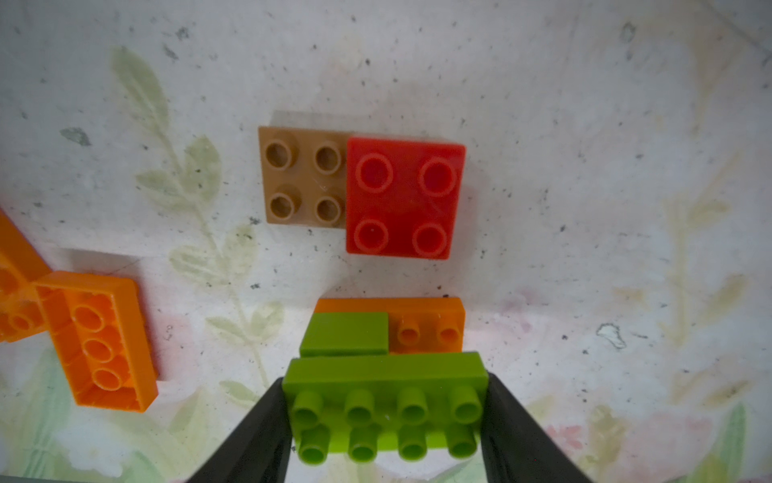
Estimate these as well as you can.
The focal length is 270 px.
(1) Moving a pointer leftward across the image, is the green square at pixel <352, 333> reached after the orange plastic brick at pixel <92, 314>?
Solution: no
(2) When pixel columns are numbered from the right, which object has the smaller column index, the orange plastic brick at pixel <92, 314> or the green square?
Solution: the green square
